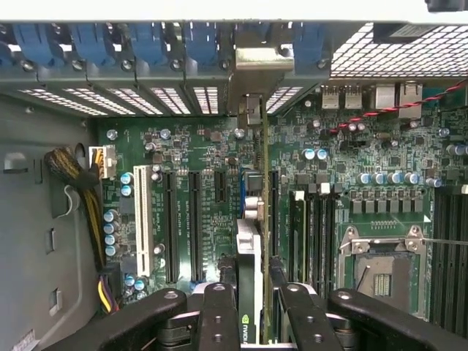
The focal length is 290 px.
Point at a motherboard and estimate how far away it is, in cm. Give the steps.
Location: (353, 186)
Endpoints: (102, 195), (435, 205)
Size in pixels = √((435 - 102)² + (205 - 195)²) = 333 px
Real size ≈ 27.6 cm
Distance = focal length · real size / size in pixels = 290 · 27.6 / 333 = 24.0 cm
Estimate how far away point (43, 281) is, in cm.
16.5
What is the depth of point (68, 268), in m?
0.192
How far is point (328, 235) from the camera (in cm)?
23.6
